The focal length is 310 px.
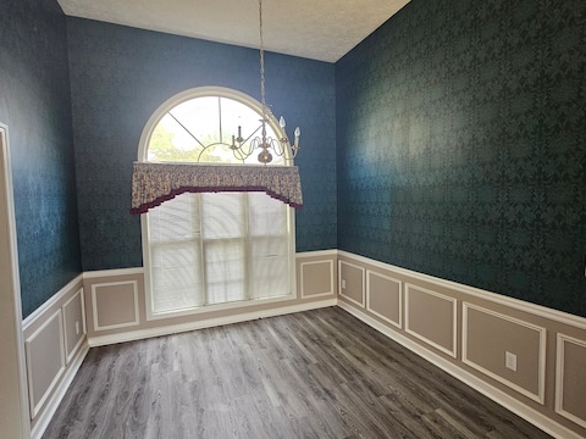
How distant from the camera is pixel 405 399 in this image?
2439 mm

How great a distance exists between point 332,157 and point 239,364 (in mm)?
2955

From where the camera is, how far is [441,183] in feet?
9.21

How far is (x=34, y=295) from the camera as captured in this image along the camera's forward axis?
2401 mm

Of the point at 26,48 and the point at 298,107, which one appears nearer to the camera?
the point at 26,48

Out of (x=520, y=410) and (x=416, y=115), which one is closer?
(x=520, y=410)

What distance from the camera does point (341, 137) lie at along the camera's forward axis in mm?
4458

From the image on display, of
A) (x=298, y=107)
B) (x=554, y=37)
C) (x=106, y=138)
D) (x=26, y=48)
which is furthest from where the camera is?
(x=298, y=107)

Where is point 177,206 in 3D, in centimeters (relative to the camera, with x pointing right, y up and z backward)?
(-139, 16, -394)

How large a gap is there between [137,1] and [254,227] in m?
2.70

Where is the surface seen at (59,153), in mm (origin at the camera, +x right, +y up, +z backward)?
(-2158, 621, -3096)

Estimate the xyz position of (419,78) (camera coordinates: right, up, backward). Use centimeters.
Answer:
(126, 140, -302)

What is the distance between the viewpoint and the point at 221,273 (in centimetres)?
419

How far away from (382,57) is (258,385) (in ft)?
12.0

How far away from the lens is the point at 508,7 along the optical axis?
2151 mm

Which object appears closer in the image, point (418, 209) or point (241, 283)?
point (418, 209)

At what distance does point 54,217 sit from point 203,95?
2.09 metres

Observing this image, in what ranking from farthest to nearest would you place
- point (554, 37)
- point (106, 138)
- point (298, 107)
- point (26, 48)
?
1. point (298, 107)
2. point (106, 138)
3. point (26, 48)
4. point (554, 37)

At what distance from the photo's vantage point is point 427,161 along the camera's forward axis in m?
2.95

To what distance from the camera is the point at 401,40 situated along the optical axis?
3249 millimetres

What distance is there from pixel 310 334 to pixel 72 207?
291 centimetres

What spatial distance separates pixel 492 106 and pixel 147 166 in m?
2.91

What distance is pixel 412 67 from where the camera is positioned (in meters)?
3.11
